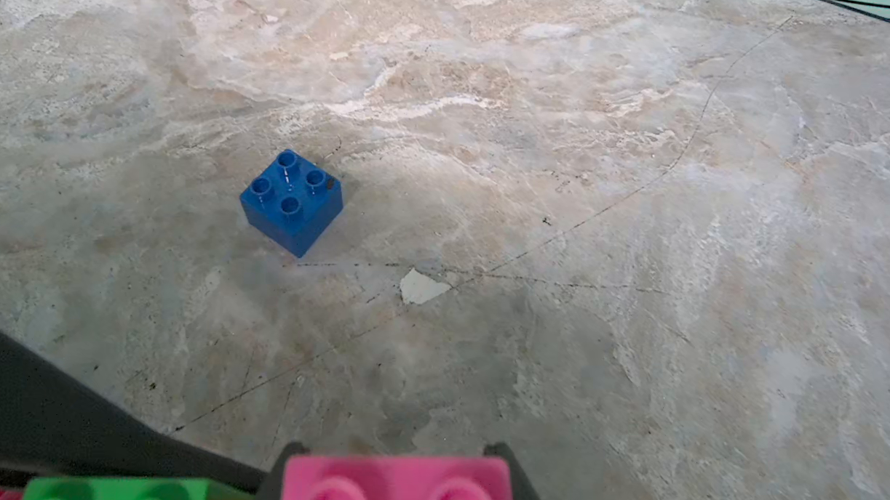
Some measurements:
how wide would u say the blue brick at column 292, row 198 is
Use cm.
3.6
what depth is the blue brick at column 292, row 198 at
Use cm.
21.1
